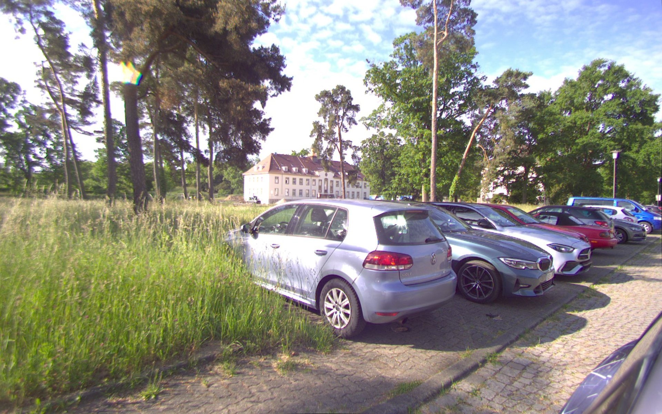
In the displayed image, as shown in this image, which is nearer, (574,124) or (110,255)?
(110,255)

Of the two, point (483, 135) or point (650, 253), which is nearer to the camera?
point (650, 253)

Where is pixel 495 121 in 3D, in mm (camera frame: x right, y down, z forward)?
(24580, -11429, 49798)

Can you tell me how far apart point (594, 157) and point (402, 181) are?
35.6 meters

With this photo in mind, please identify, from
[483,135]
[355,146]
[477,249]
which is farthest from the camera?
[355,146]

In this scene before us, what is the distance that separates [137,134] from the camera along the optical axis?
443 inches

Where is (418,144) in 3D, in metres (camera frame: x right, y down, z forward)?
(13.45, -8.27, 50.20)

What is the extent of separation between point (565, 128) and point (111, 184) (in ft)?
254

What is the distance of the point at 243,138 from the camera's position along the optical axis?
8520 millimetres

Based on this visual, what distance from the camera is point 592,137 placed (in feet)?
198

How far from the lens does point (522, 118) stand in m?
47.0

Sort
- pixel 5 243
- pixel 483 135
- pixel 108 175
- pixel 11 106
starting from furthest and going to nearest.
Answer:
pixel 11 106 > pixel 483 135 > pixel 108 175 > pixel 5 243

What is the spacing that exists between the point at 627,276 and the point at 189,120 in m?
12.8

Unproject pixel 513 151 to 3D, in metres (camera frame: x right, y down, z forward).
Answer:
(31.49, -8.34, 57.74)

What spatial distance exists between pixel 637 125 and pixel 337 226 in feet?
242

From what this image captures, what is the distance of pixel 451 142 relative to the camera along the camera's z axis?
57.7 metres

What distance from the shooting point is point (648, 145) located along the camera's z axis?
184 ft

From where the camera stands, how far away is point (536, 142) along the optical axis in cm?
5851

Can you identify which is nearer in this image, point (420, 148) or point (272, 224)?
point (272, 224)

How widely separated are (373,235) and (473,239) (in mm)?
2551

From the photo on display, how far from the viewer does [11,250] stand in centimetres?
311

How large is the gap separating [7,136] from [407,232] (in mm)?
106689

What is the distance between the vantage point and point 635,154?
55.9 m
